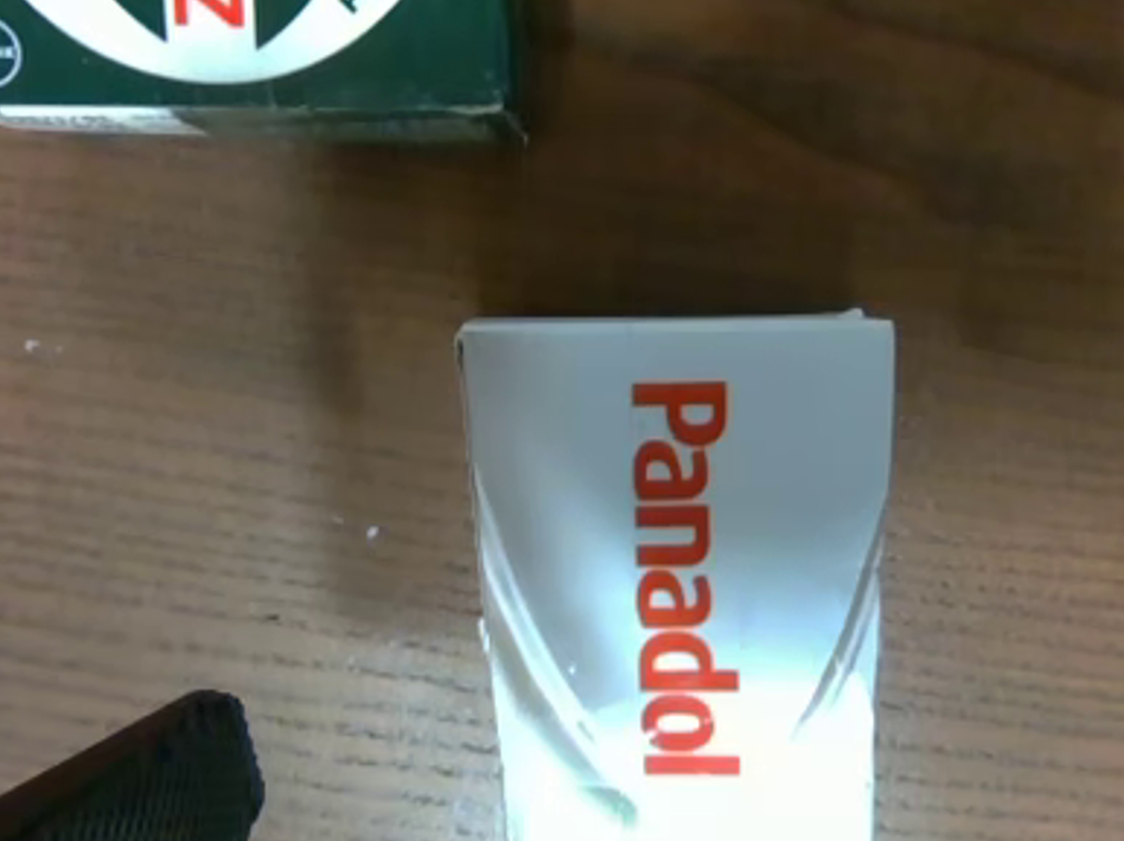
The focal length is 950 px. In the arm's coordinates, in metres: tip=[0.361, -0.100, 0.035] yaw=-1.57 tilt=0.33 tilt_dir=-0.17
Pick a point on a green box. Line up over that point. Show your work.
Green box: pixel (161, 4)
Going straight down, the gripper lands at: (662, 678)
Error right in the picture ≈ -0.055 m
Error up in the picture ≈ 0.075 m
Picture right, in the arm's axes = (cos(yaw), sin(yaw)) = (cos(-1.57), sin(-1.57)) = (0.001, -1.000)
Picture up, in the arm's axes = (-sin(yaw), cos(yaw)) = (1.000, 0.001)
Move = error right · picture right + error up · picture up = -0.055 · (0.001, -1.000) + 0.075 · (1.000, 0.001) = (0.075, 0.055) m
New position = tip + move = (0.361, -0.100) + (0.075, 0.055) = (0.436, -0.045) m
Distance to move = √(0.075² + 0.055²) = 0.093 m
Lined up before moving (within 0.02 m)? 0.093 ≥ 0.02, so no
